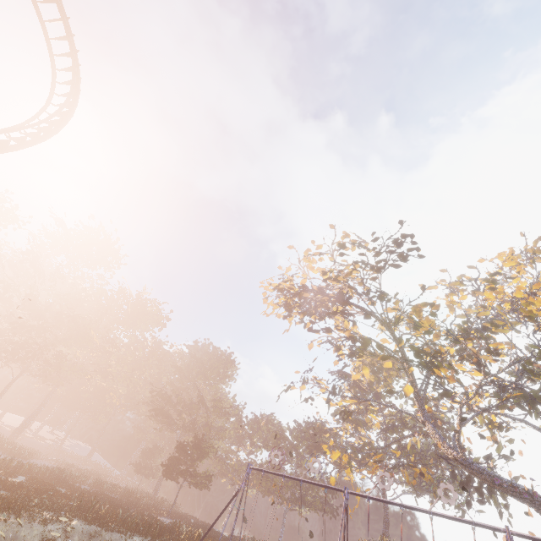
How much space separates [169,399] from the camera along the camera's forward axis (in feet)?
159

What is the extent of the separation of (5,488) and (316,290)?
26601mm

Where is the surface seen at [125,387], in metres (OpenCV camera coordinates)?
(-33.43, 27.00, 62.38)

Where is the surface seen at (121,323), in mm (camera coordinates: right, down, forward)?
(-32715, 11584, 59312)

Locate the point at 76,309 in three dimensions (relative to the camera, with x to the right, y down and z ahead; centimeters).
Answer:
(-4252, 861, 5928)

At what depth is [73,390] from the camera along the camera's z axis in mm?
71375

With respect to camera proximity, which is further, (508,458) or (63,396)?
(63,396)

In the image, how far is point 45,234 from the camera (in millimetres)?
61312

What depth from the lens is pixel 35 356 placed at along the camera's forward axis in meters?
44.2

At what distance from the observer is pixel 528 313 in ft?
55.0

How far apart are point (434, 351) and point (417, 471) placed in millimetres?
18476

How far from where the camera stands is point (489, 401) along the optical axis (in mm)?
25766

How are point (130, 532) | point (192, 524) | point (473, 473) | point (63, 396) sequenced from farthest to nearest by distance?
point (63, 396) → point (192, 524) → point (473, 473) → point (130, 532)

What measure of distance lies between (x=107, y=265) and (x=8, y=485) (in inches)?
2065

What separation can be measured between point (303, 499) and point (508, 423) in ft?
99.4

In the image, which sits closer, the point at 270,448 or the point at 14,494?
the point at 14,494

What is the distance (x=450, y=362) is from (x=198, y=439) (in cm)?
3415

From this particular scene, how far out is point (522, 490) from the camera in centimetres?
1814

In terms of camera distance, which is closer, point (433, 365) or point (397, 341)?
point (433, 365)

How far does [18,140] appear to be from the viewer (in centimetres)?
1597

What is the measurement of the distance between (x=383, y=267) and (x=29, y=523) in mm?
25837

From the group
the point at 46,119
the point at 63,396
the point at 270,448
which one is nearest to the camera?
the point at 46,119

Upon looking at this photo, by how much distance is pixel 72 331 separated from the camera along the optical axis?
179 feet
